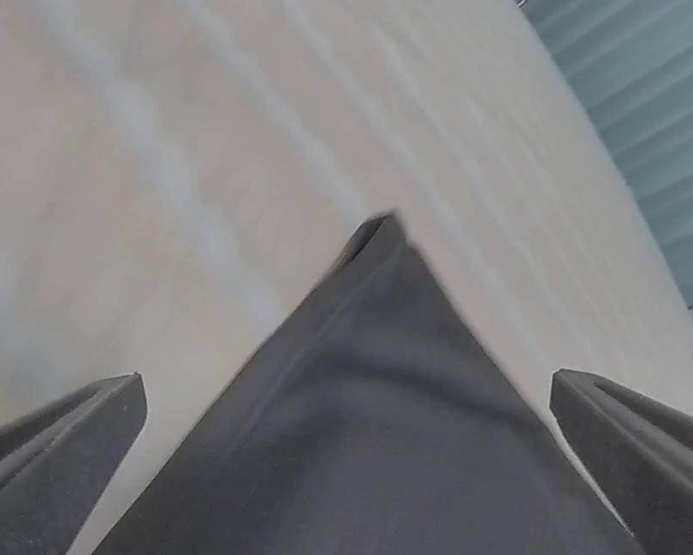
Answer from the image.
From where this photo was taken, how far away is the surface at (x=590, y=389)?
0.089 m
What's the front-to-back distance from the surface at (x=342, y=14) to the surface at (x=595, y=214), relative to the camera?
0.328 m
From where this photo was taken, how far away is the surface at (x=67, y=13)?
0.138 m
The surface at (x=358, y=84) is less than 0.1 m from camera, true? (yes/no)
no
